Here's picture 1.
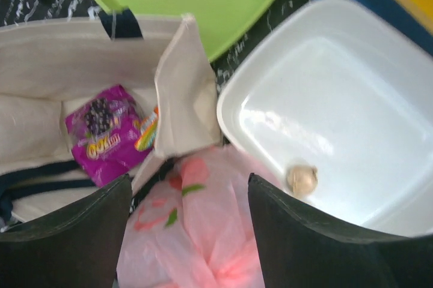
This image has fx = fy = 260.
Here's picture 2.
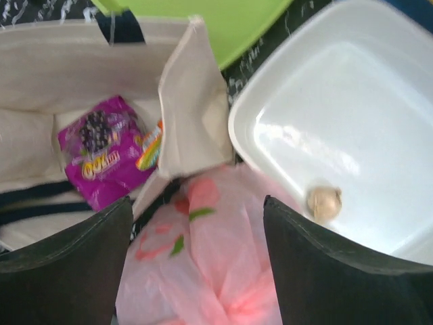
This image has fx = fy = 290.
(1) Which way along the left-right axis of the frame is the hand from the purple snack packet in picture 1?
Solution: right
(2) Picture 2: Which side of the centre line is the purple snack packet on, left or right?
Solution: left
